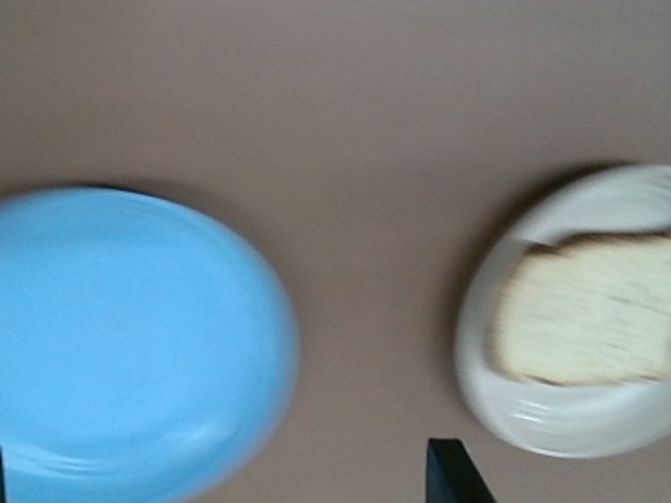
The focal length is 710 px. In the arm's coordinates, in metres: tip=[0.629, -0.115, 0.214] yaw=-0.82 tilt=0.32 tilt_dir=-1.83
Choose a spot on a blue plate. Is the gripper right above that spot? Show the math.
Blue plate: at (98, 333)
Where the gripper would land: (169, 164)
Error right in the picture ≈ -0.044 m
Error up in the picture ≈ -0.090 m
Picture right, in the arm's axes = (cos(yaw), sin(yaw)) = (cos(-0.82), sin(-0.82)) = (0.682, -0.731)
Picture up, in the arm's axes = (-sin(yaw), cos(yaw)) = (0.731, 0.682)
Move = error right * picture right + error up * picture up = -0.044 * (0.682, -0.731) + (-0.090) * (0.731, 0.682) = (-0.096, -0.029) m
New position = tip + move = (0.629, -0.115) + (-0.096, -0.029) = (0.533, -0.144) m
Length of the move = sqrt((-0.096)^2 + (-0.029)^2) = 0.100 m
Lined up (within 0.02 m)? 0.100 >= 0.02, so no
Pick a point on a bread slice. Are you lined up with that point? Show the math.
Bread slice: at (596, 309)
Where the gripper would land: (169, 164)
Error right in the picture ≈ 0.248 m
Error up in the picture ≈ -0.106 m
Picture right, in the arm's axes = (cos(yaw), sin(yaw)) = (cos(-0.82), sin(-0.82)) = (0.682, -0.731)
Picture up, in the arm's axes = (-sin(yaw), cos(yaw)) = (0.731, 0.682)
Move = error right * picture right + error up * picture up = 0.248 * (0.682, -0.731) + (-0.106) * (0.731, 0.682) = (0.092, -0.254) m
New position = tip + move = (0.629, -0.115) + (0.092, -0.254) = (0.721, -0.369) m
Length of the move = sqrt(0.092^2 + (-0.254)^2) = 0.270 m
Lined up (within 0.02 m)? 0.270 >= 0.02, so no
